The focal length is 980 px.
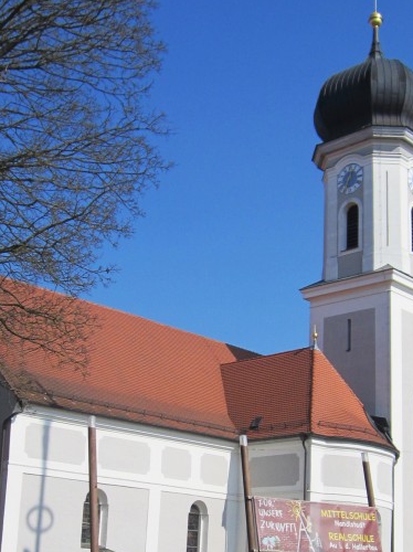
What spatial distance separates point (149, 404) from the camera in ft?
104

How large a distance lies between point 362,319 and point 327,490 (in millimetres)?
8265

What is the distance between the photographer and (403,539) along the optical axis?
34134mm

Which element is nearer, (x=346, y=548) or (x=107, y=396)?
(x=346, y=548)

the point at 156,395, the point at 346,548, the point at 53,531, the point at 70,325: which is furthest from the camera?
the point at 156,395

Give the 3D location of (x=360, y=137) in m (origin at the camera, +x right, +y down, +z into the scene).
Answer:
(6.07, -5.43, 39.14)

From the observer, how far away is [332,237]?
130ft

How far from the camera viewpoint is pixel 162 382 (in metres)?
33.5

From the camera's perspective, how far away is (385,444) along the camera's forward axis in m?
33.7

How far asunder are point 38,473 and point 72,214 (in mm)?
15702

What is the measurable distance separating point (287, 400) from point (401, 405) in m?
4.86

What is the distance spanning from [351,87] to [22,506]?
71.3ft

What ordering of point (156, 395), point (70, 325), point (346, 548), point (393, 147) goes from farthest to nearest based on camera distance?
1. point (393, 147)
2. point (156, 395)
3. point (346, 548)
4. point (70, 325)

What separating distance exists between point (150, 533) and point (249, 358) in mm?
10767

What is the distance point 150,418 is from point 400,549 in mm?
10417

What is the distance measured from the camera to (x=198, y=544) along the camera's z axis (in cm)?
3129

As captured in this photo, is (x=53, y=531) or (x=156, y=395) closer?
(x=53, y=531)

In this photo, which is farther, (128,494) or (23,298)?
(128,494)

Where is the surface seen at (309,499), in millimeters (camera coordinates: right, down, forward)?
(3362, 7272, 31426)

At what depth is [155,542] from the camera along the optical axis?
2968 cm

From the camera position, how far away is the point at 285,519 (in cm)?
1638

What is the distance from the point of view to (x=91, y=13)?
41.5 ft

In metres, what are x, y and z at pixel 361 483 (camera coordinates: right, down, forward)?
(5.12, 6.83, 31.90)
